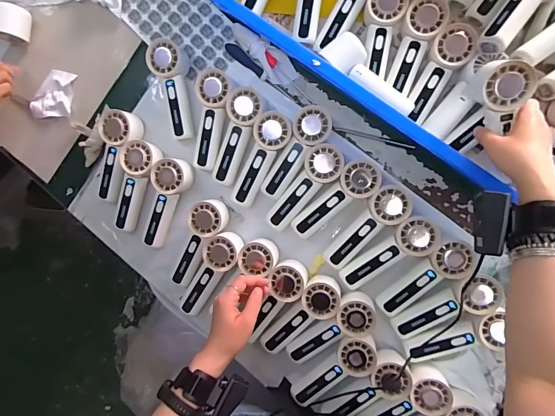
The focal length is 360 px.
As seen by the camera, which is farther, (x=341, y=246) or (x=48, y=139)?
(x=48, y=139)

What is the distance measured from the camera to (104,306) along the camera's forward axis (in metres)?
1.676

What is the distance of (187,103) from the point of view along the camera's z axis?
607 millimetres

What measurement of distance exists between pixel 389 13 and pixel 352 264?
384mm

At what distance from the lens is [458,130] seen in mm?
549

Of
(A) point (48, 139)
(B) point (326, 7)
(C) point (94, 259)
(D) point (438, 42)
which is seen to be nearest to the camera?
(D) point (438, 42)

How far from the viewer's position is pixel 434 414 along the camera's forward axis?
559mm

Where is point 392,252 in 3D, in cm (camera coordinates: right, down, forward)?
(17.2, 6.6, 55.1)

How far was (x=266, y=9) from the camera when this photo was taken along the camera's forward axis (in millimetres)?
609

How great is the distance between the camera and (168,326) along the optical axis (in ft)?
4.374

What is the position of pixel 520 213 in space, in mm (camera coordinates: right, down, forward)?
(261, 6, 404)

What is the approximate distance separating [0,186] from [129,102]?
2.524ft

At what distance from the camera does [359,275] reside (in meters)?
0.567

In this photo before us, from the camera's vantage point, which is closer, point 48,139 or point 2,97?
point 2,97

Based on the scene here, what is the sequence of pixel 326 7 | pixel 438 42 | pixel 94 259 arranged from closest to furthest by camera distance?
1. pixel 438 42
2. pixel 326 7
3. pixel 94 259

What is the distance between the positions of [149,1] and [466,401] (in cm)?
84.6

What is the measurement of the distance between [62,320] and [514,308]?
1.822 m

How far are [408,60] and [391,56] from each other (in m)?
0.034

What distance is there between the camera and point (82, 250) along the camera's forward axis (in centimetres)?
151.8

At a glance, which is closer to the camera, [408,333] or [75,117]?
[408,333]

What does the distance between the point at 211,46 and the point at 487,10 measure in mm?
428

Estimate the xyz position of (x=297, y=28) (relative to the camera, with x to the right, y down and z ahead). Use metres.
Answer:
(0.030, -0.286, 0.576)

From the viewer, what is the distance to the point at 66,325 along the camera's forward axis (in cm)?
165.3
